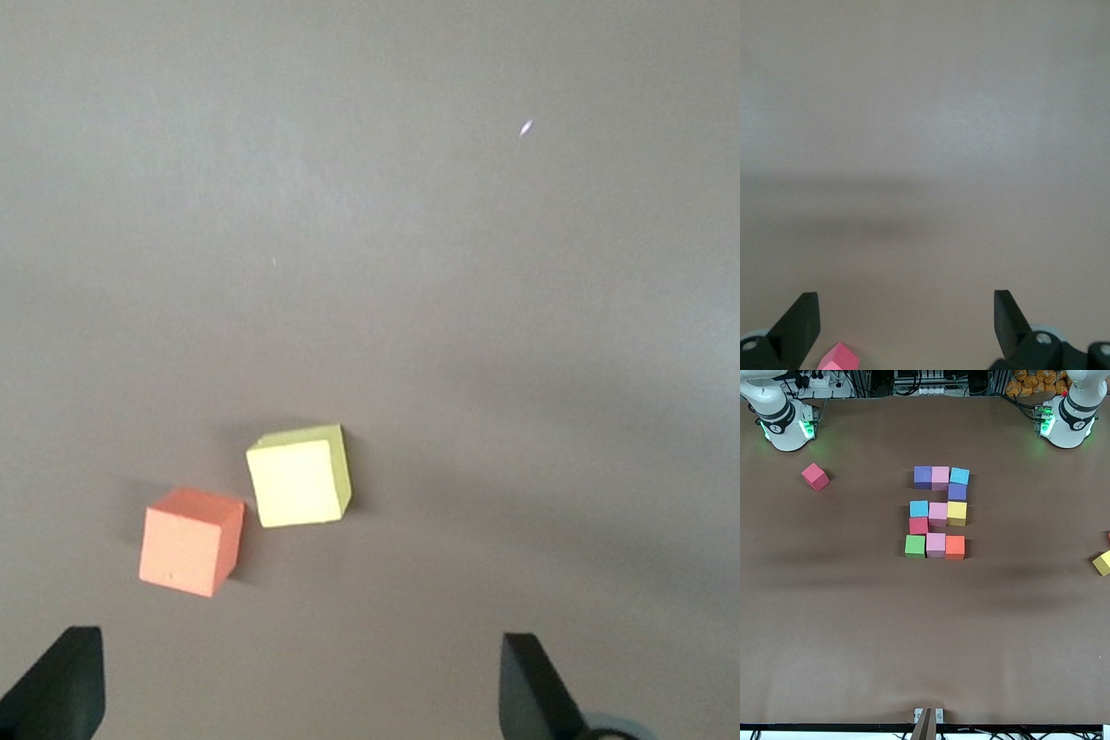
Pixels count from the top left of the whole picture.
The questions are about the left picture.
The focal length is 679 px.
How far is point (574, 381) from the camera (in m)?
0.510
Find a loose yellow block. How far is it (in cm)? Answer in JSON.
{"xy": [299, 479], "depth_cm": 49.4}
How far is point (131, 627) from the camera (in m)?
0.606
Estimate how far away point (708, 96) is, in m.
0.461
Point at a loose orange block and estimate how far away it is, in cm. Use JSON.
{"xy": [191, 542], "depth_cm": 51.4}
